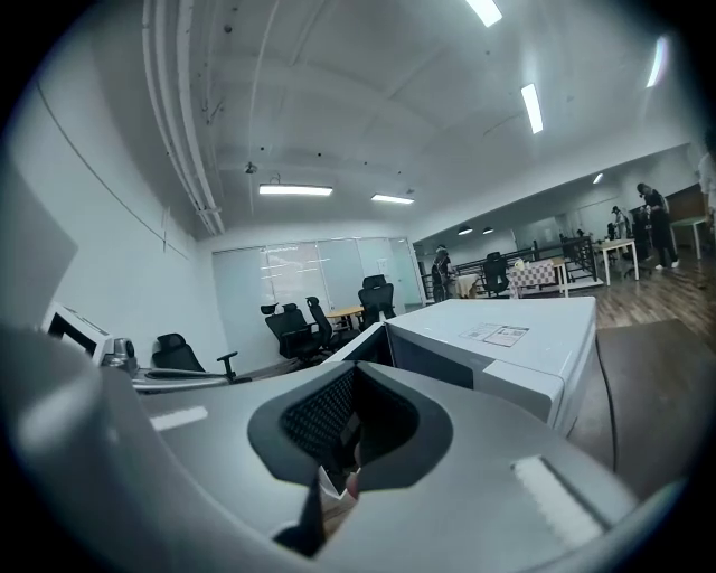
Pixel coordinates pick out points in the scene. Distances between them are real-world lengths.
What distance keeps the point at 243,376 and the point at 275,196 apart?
3767 mm

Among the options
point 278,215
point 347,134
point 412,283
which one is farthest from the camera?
point 412,283

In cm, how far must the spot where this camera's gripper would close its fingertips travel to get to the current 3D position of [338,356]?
20.8

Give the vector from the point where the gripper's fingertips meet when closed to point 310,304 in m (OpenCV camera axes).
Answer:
(-0.711, 0.302, 2.353)

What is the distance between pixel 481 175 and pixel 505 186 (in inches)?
24.63

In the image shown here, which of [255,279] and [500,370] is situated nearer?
[500,370]

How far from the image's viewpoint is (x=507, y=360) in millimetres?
141

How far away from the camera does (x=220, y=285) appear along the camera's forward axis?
2.682 metres

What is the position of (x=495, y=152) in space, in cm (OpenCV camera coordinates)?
(308.9, -291.0, 264.8)

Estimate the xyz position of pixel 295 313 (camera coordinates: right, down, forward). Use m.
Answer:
(-1.192, 0.624, 3.083)

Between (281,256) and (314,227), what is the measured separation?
3.466ft

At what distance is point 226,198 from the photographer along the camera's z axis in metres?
2.817

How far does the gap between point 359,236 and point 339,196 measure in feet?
3.918

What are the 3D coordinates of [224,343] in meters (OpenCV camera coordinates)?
(-2.482, 1.146, 2.551)

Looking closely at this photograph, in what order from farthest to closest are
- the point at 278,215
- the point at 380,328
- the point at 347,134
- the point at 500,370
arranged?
the point at 278,215, the point at 347,134, the point at 380,328, the point at 500,370

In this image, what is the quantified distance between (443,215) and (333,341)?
4328 millimetres

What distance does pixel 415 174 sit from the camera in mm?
3873

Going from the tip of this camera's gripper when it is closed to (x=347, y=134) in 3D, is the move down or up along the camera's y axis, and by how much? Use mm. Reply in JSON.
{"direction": "up", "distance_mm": 2590}

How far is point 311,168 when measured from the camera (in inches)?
113.32

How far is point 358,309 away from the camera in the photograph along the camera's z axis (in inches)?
117.06

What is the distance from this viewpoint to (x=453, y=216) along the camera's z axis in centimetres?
406.8

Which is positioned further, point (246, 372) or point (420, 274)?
point (420, 274)

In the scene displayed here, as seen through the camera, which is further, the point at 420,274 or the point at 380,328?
the point at 420,274

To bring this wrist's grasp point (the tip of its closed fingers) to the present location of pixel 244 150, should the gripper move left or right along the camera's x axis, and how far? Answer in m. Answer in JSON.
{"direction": "left", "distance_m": 1.860}

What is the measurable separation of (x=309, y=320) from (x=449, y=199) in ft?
15.316

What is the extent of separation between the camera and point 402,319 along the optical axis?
46.6cm

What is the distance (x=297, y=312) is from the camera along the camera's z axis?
3131 mm
